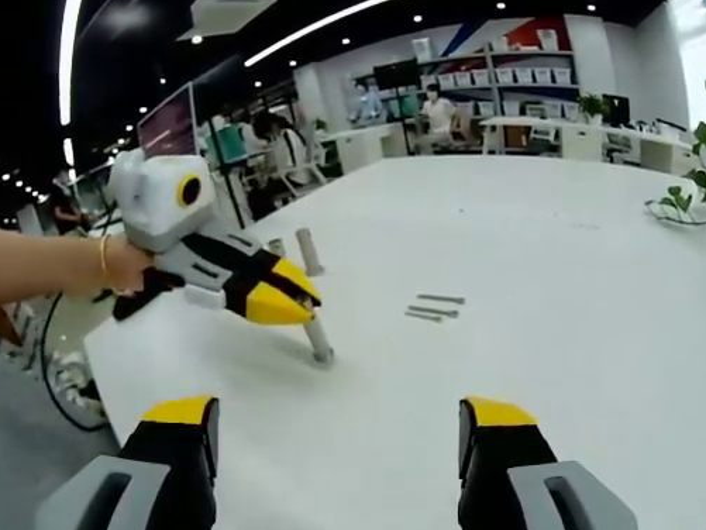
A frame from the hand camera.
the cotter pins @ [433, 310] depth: 293 mm
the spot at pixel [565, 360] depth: 193 mm
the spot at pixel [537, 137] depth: 3471 mm
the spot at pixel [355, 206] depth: 655 mm
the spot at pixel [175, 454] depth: 83 mm
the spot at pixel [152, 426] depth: 95 mm
